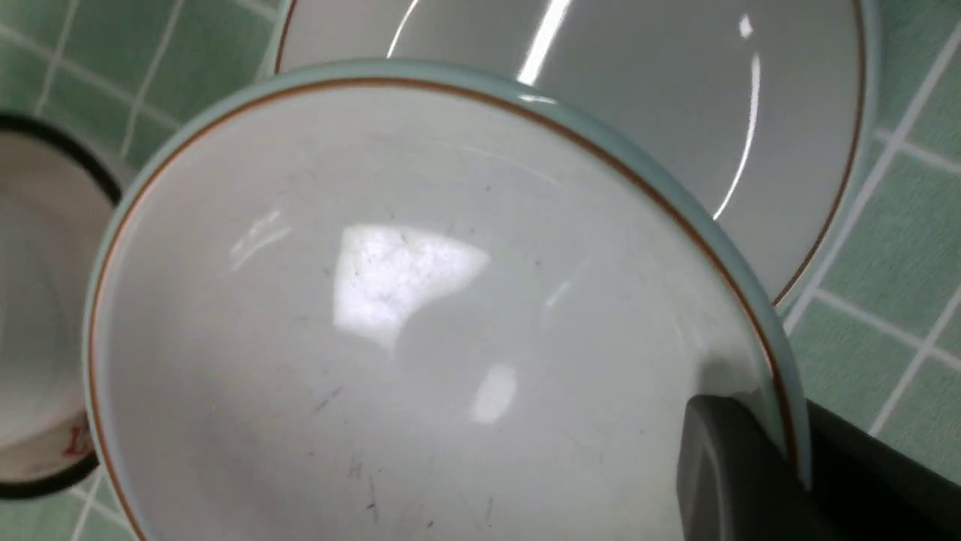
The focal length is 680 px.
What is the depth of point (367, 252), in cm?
12.3
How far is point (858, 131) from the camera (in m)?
0.196
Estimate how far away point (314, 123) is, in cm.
10.3
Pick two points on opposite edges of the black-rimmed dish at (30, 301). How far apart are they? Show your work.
Actual size ≈ 10.7 cm
Opposite edges: (60, 129), (60, 489)
Size in pixels = 489 − 129 = 360 px
